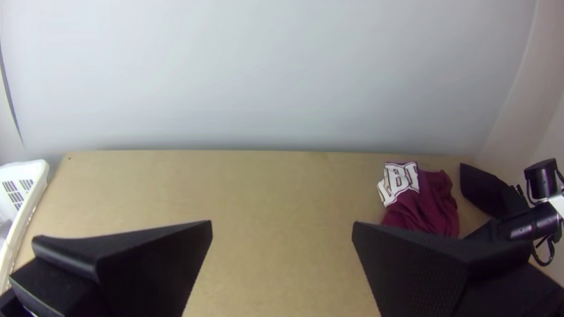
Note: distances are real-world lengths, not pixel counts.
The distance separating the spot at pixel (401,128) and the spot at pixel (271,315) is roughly 650 millimeters.
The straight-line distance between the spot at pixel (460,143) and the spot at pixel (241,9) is 925 millimeters.
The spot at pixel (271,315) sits 252 millimeters from the camera.
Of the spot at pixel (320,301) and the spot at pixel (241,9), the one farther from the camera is the spot at pixel (241,9).
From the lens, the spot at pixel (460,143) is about 791 millimeters away.
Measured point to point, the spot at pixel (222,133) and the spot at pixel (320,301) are 455 millimeters apart.
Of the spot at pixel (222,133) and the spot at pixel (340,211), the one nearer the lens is the spot at pixel (340,211).
